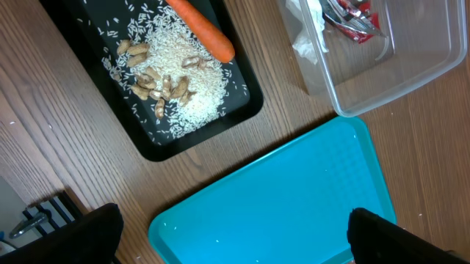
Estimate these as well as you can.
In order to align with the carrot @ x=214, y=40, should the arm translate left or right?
left
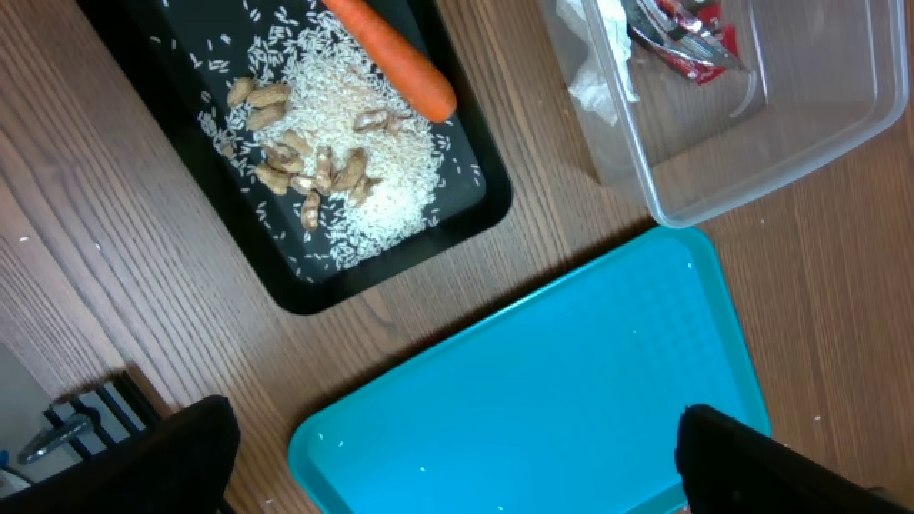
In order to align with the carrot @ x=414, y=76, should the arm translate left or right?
left
